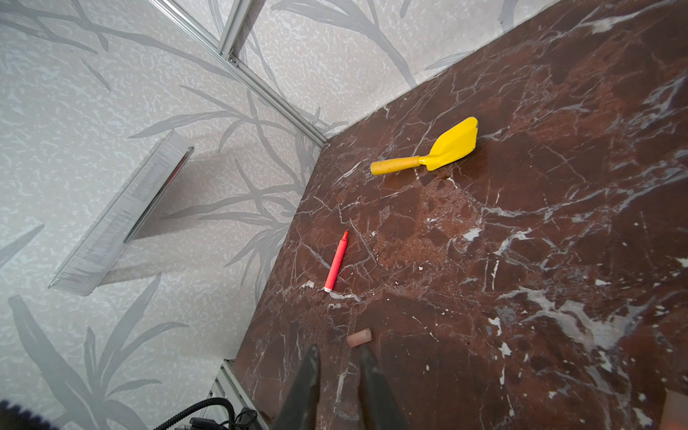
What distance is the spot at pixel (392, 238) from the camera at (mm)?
around 407 mm
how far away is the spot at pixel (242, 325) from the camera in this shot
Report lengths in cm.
around 70.8 cm
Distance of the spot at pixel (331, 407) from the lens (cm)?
around 6.4 cm
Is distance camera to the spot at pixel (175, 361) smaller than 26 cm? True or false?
false
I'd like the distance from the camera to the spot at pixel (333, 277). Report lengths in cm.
around 46.3 cm
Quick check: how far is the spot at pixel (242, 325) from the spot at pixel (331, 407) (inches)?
around 29.2 in
